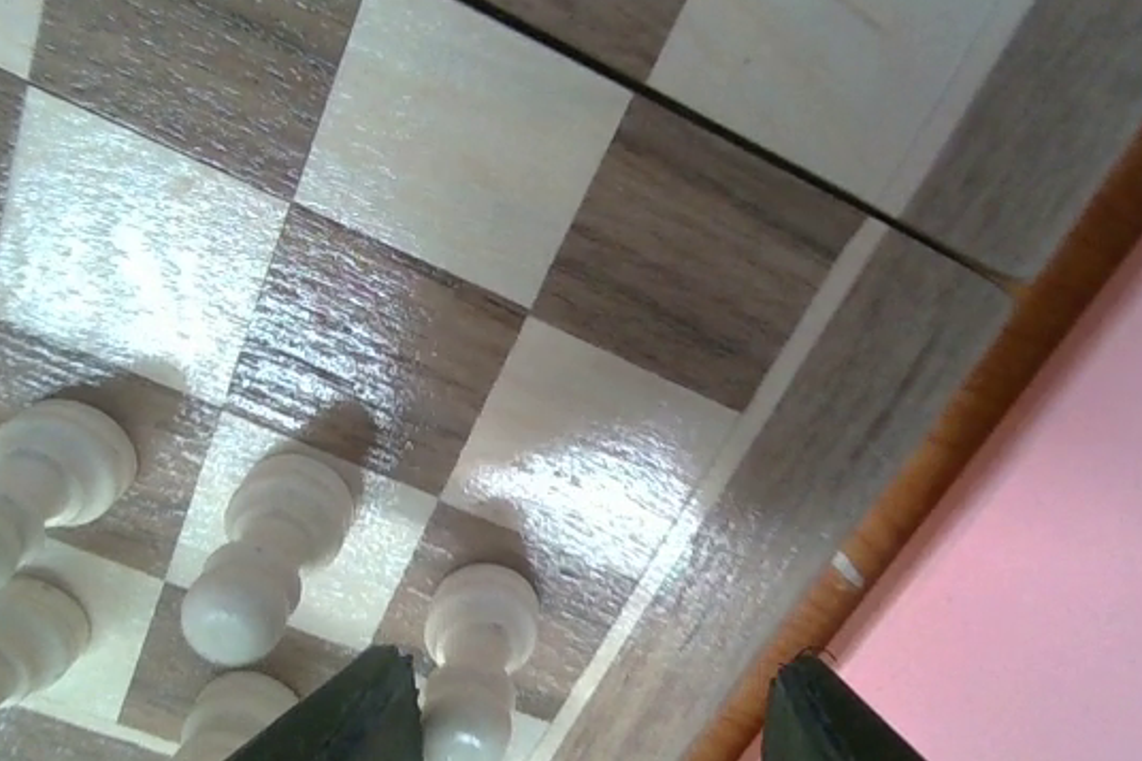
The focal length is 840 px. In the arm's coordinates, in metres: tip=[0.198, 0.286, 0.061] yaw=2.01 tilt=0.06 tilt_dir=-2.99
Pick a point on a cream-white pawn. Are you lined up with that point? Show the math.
Cream-white pawn: at (288, 514)
Where the gripper would land: (598, 574)
Error right in the image ≈ -0.039 m
Error up in the image ≈ 0.016 m
Image right, in the arm's axes = (cos(yaw), sin(yaw)) = (cos(2.01), sin(2.01)) = (-0.425, 0.905)
Image up, in the arm's axes = (-sin(yaw), cos(yaw)) = (-0.905, -0.425)
Move = error right × image right + error up × image up = -0.039 × (-0.425, 0.905) + 0.016 × (-0.905, -0.425) = (0.002, -0.042) m
Target = tip + move = (0.198, 0.286) + (0.002, -0.042) = (0.200, 0.244) m
Distance to move = √(0.002² + (-0.042)²) = 0.042 m
Lined up (within 0.02 m)? 0.042 ≥ 0.02, so no
